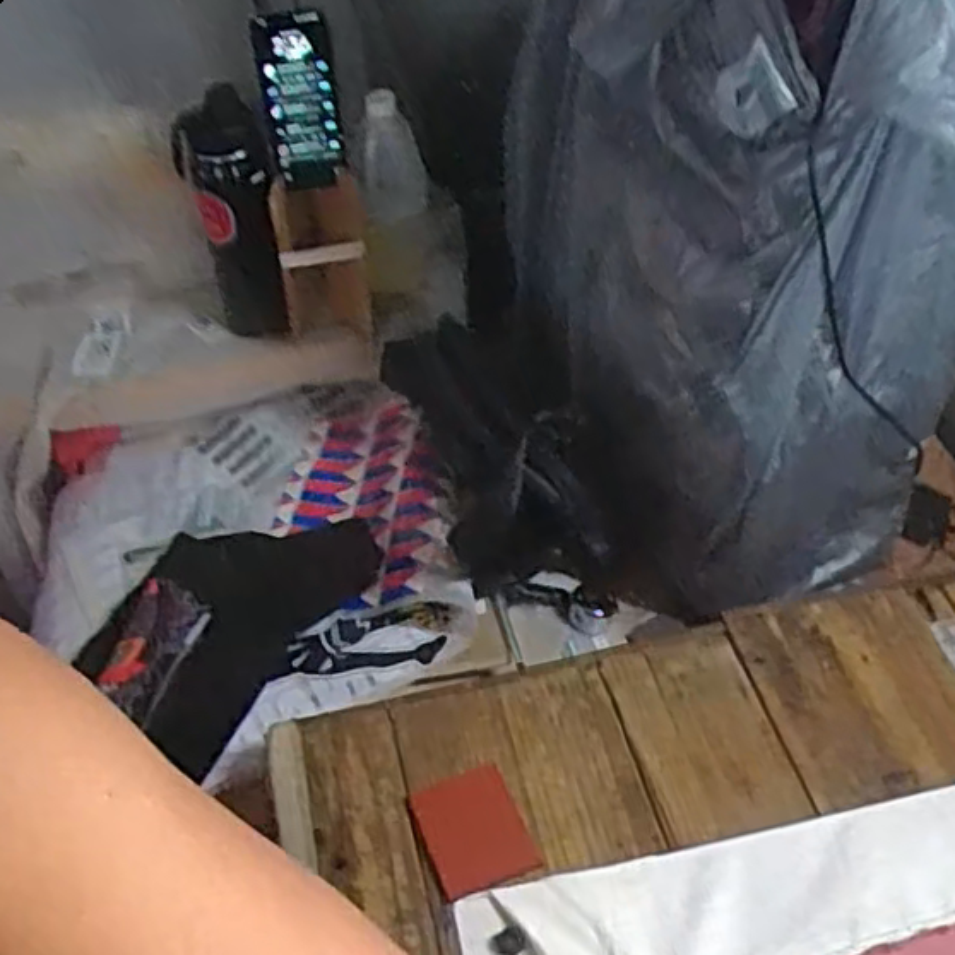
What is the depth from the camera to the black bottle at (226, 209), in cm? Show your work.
Opposite edges: (205, 93), (285, 335)
Physical size across the view ≈ 26.7 cm
Apparent size = √((285 - 205)² + (335 - 93)²) = 255 px
Focal length ≈ 1000 px
Distance from the camera = focal length · physical size / apparent size = 1000 · 26.7 / 255 = 104.7 cm
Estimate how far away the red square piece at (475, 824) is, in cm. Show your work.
Opposite edges: (450, 777), (495, 886)
Physical size across the view ≈ 9.2 cm
Apparent size = √((495 - 450)² + (886 - 777)²) = 118 px
Distance from the camera = focal length · physical size / apparent size = 1000 · 9.2 / 118 = 78.0 cm
